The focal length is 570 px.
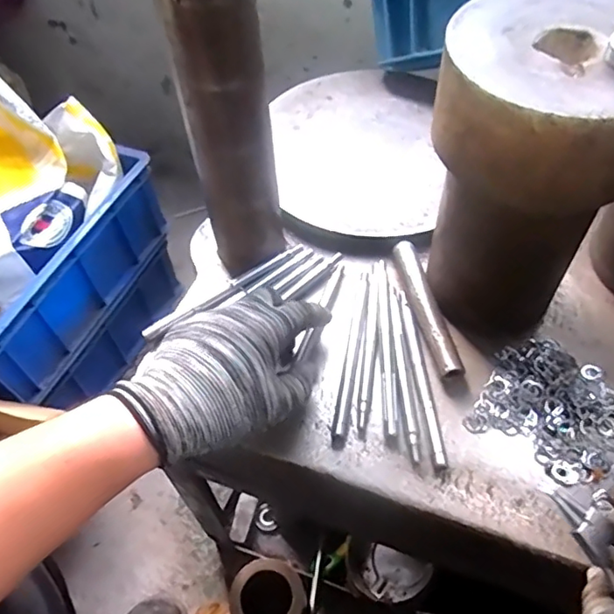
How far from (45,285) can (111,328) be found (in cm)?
16.1

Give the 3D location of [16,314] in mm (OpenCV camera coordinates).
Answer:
(-362, 11, 725)

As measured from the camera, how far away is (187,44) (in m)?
0.376

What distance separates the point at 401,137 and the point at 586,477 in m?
0.380

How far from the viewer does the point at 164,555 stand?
0.802m

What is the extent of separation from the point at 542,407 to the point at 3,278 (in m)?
0.720

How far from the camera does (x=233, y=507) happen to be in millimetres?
794

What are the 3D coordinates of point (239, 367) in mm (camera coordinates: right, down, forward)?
(-45, 41, 379)

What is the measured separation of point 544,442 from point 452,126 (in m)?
0.241

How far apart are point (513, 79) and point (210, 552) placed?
722 millimetres

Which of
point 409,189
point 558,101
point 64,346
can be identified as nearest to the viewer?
point 558,101

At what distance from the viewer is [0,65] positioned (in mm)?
1188

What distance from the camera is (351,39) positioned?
3.180 feet

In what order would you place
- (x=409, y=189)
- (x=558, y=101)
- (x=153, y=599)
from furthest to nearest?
1. (x=153, y=599)
2. (x=409, y=189)
3. (x=558, y=101)

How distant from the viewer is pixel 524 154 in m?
0.331

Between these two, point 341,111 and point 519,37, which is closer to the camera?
point 519,37

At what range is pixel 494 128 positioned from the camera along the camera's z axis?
1.097 ft

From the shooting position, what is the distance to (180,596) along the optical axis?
76.7 centimetres

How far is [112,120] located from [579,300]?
103.8 centimetres

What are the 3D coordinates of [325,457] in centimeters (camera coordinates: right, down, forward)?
(1.4, 11.5, 42.2)

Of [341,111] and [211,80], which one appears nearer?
[211,80]

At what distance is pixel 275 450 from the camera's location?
0.426 m
